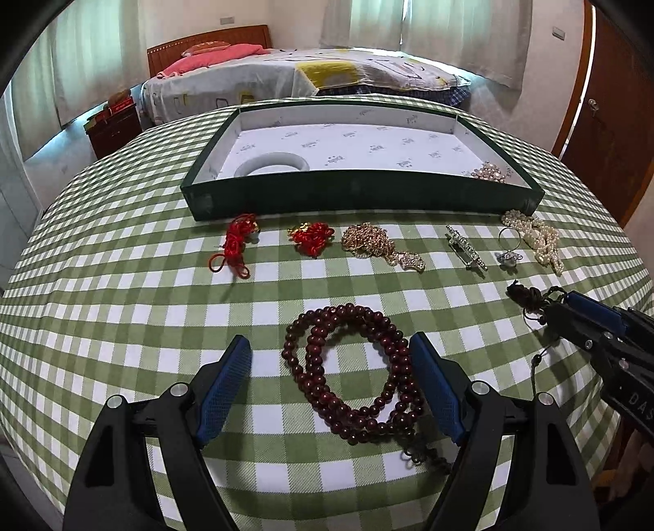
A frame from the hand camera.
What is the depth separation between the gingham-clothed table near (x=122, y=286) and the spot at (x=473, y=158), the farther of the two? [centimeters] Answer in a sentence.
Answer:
The gap is 13.0 centimeters.
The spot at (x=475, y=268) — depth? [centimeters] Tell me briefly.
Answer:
Approximately 15.6 centimeters.
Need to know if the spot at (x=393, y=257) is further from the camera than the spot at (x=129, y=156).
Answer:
No.
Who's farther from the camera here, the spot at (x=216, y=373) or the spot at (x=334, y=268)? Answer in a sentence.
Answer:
The spot at (x=334, y=268) is the farther one.
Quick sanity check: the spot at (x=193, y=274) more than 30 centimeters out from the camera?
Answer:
No.
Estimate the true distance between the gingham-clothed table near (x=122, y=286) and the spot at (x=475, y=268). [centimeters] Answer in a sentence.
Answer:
I'd say 25.7 centimeters.
